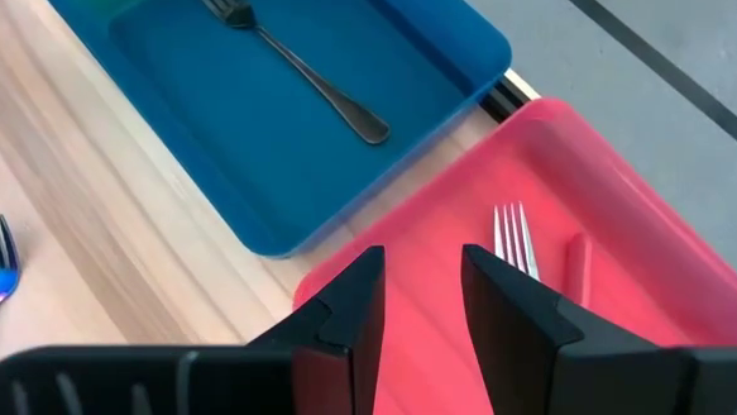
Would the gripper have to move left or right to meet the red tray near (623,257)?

right

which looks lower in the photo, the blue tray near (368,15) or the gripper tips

the gripper tips

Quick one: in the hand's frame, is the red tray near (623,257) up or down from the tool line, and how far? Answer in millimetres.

down 75mm

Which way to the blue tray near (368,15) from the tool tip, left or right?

left

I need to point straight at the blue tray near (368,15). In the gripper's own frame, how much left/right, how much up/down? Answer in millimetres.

left 27mm; up 70mm

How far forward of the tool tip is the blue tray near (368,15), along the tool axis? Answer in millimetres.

around 243mm

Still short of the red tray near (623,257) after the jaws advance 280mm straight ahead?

no

